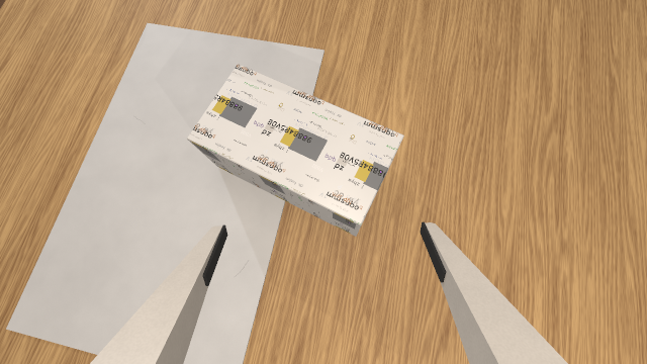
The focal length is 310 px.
[INFO] depth at the box seen at (296, 147): 10.0 in.
[INFO] depth at point (377, 308): 11.2 in.
[INFO] camera range to point (605, 210): 11.8 in.
[INFO] point (321, 240) distance to camera: 12.0 in.
